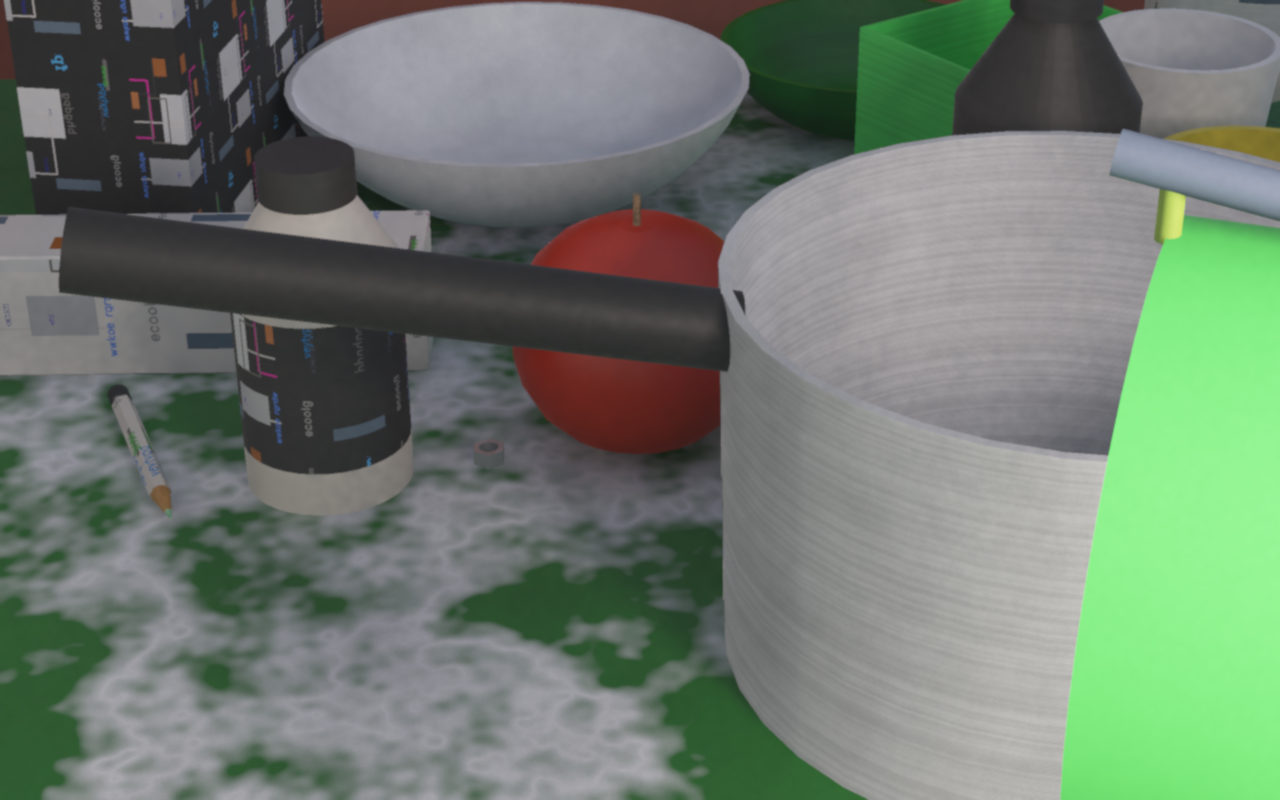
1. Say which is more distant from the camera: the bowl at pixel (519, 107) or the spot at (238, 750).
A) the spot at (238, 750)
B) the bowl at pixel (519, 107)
B)
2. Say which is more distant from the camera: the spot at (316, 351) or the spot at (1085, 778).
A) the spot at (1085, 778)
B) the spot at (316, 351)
B)
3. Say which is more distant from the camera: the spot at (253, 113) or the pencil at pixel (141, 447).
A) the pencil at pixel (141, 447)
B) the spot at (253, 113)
B)
